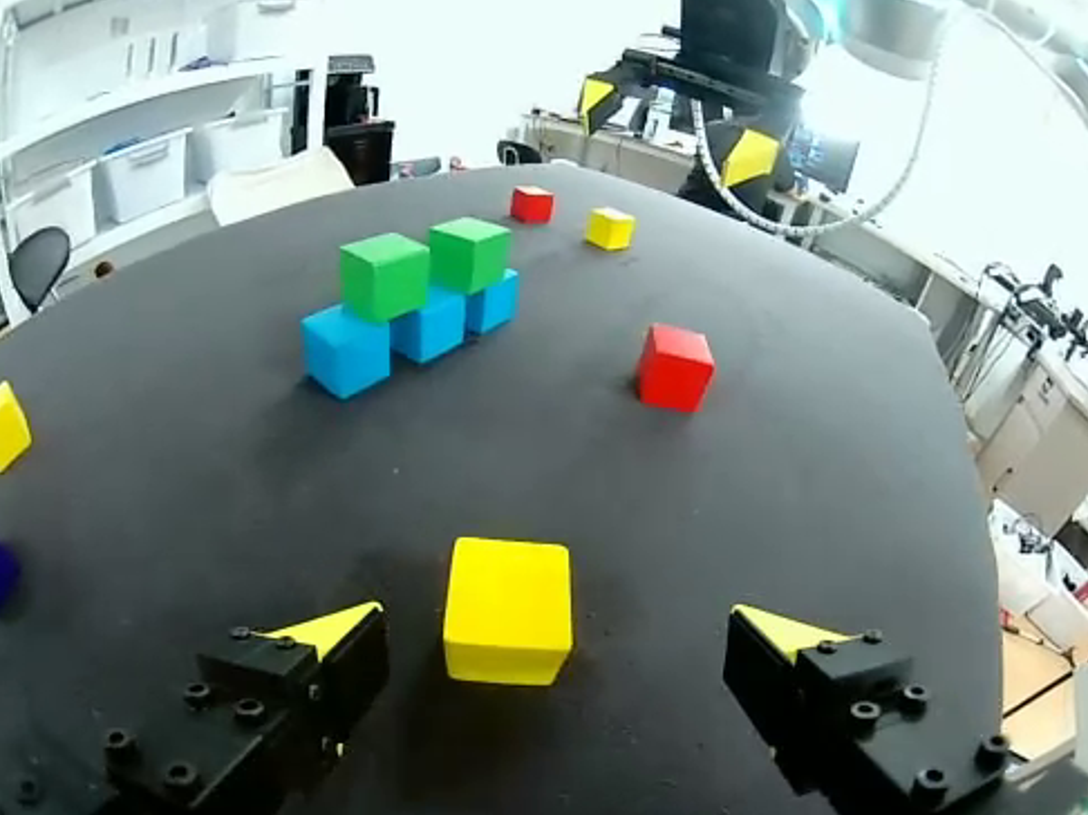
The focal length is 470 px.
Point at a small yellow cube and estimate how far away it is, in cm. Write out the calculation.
Position in the image: (509, 603)
Opposite edges: (444, 608), (572, 617)
Apparent size = sqrt((572 - 444)^2 + (617 - 608)^2) = 128 px
Actual size: about 3.1 cm
Distance = focal length * actual size / apparent size = 470 * 3.1 / 128 = 11.4 cm
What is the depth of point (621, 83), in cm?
23.7
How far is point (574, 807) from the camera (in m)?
0.096
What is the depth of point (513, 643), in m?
0.102
